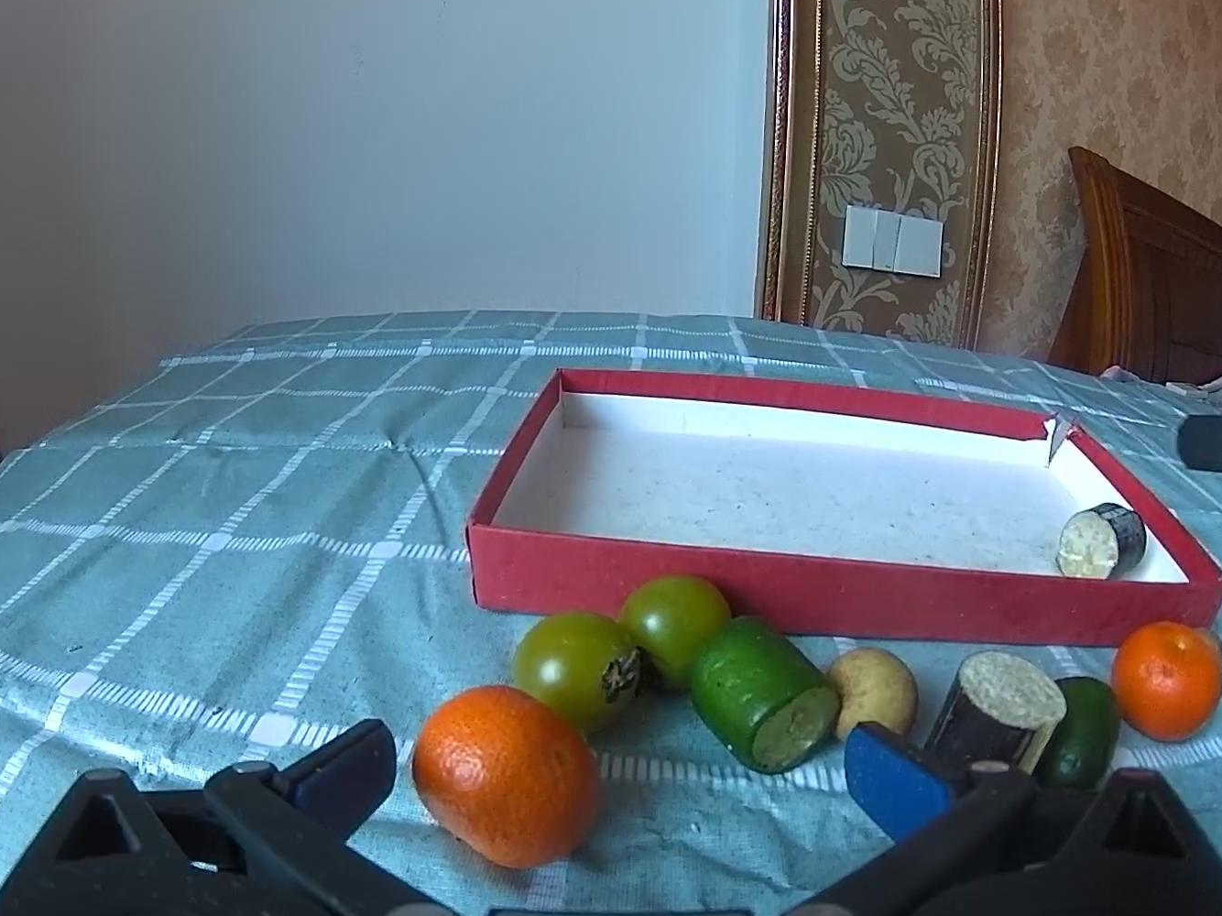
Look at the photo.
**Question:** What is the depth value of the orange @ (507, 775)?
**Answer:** 131 millimeters.

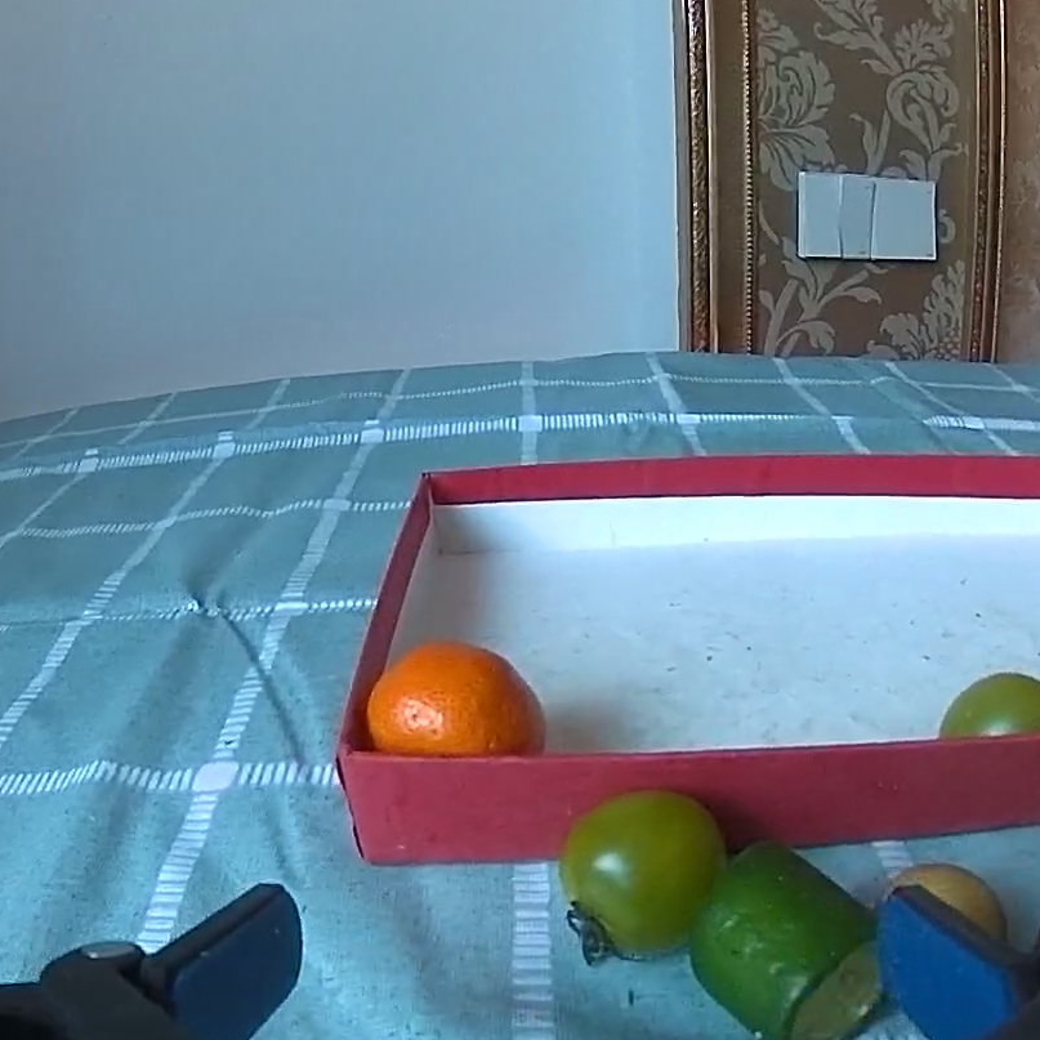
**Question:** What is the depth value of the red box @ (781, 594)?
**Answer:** 338 millimeters.

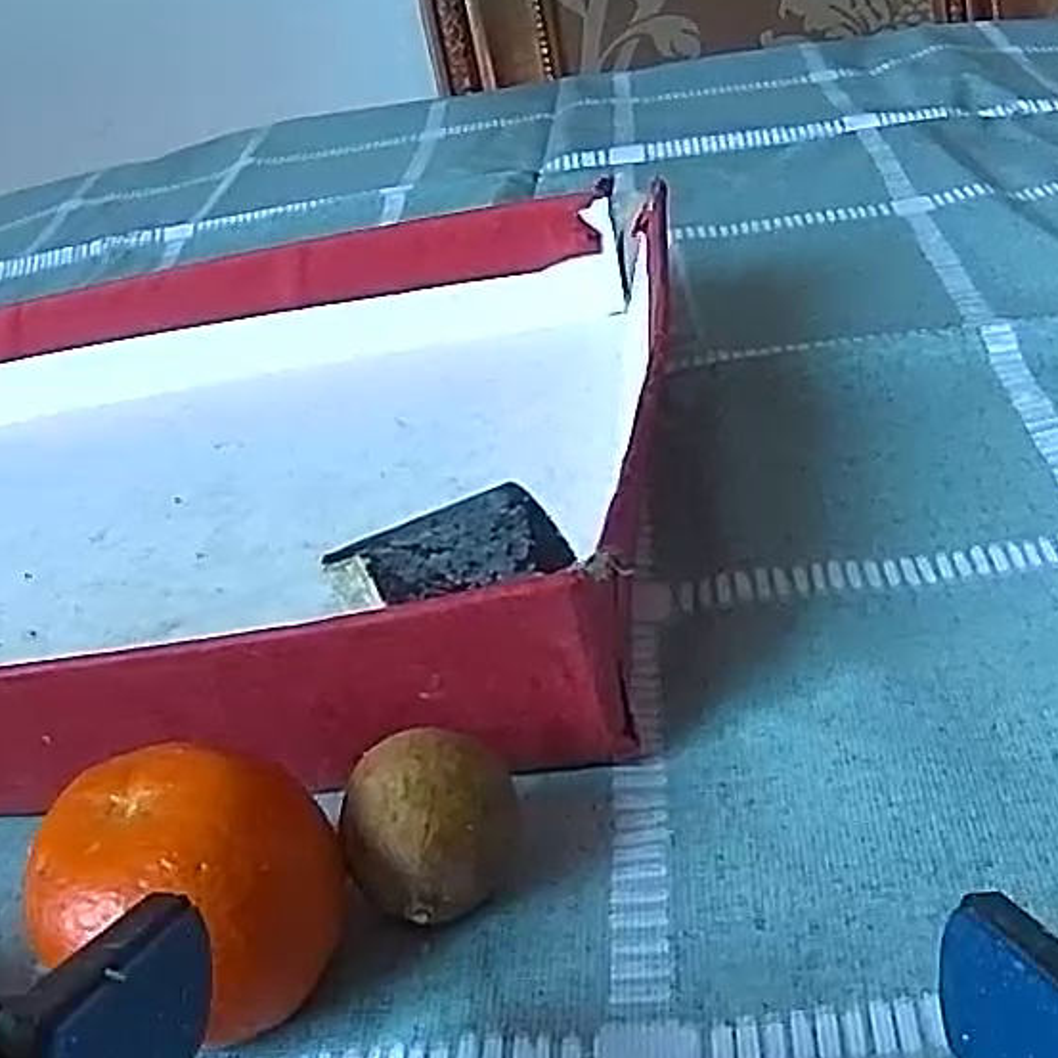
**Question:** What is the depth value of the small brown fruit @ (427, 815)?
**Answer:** 191 millimeters.

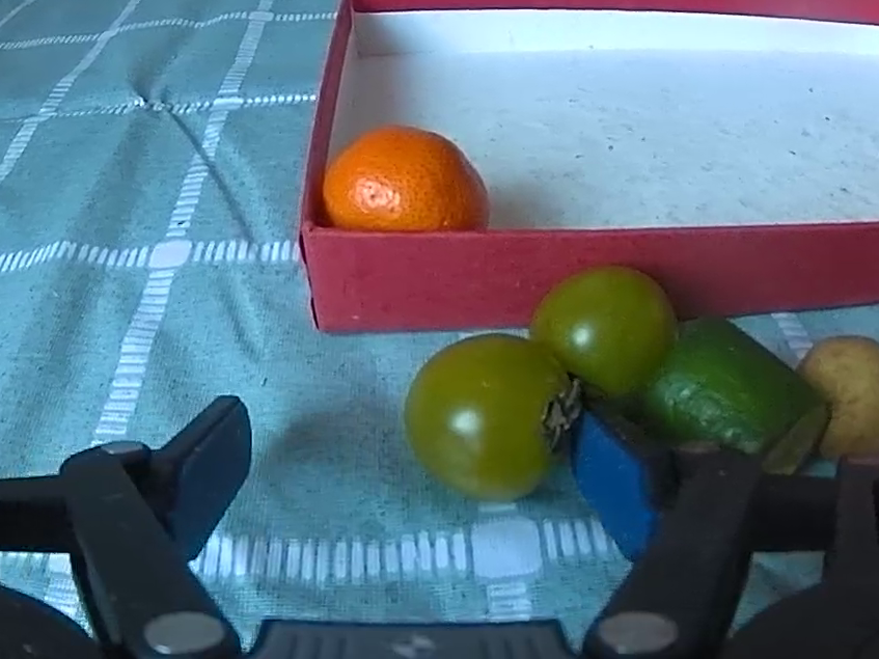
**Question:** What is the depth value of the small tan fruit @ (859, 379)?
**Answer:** 147 millimeters.

